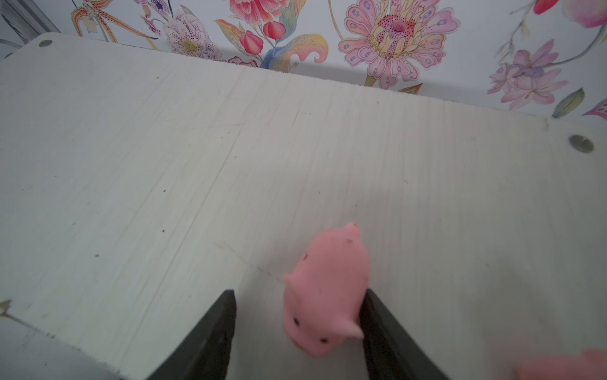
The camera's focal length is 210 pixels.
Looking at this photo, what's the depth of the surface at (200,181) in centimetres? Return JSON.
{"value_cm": 13.4}
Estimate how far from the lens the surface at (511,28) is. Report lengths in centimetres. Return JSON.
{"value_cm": 26.0}
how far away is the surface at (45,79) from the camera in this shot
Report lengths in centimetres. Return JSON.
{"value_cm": 19.1}
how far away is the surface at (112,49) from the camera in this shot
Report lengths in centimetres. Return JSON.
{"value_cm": 21.0}
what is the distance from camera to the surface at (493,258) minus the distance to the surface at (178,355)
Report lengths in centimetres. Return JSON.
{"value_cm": 4.4}
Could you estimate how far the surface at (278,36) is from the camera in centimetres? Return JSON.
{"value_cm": 35.6}
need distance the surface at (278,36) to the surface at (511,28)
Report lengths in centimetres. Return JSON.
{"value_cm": 31.3}
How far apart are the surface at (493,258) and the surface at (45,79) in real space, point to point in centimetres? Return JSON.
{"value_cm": 35.6}
